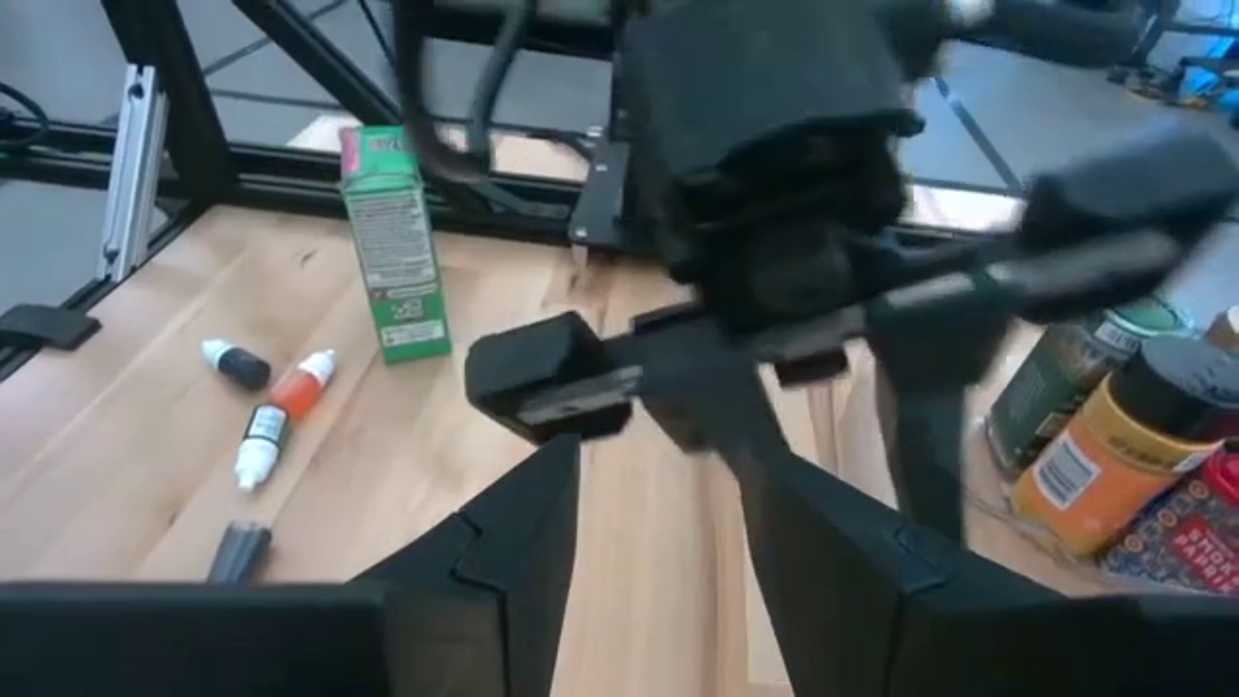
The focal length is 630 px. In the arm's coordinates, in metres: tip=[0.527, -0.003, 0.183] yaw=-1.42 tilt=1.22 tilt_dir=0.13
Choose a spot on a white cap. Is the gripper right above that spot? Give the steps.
White cap: pixel (256, 454)
Spot straight below the gripper: below the picture
Error right in the picture ~ -0.183 m
Error up in the picture ~ 0.135 m
Picture right, in the arm's axes = (cos(yaw), sin(yaw)) = (cos(-1.42), sin(-1.42)) = (0.150, -0.989)
Picture up, in the arm's axes = (-sin(yaw), cos(yaw)) = (0.989, 0.150)
Move = error right * picture right + error up * picture up = -0.183 * (0.150, -0.989) + 0.135 * (0.989, 0.150) = (0.106, 0.201) m
Goal = tip + move = (0.527, -0.003) + (0.106, 0.201) = (0.633, 0.198) m
Length of the move = sqrt(0.106**2 + 0.201**2) = 0.227 m
Lined up (within 0.02 m)? 0.227 >= 0.02, so no
